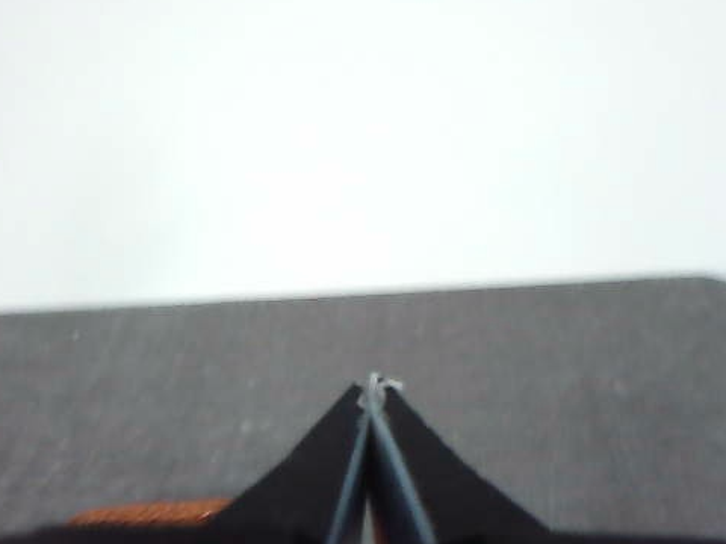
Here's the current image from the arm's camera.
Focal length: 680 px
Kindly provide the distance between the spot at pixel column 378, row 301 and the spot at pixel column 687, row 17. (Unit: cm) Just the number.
41.4
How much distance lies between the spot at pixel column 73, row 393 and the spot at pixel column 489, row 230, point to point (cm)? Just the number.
45.5
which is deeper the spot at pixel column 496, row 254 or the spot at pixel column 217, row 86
spot at pixel column 496, row 254
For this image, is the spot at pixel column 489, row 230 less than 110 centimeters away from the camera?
yes
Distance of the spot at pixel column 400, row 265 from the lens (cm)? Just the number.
76.2
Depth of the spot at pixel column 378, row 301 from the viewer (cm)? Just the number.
77.5
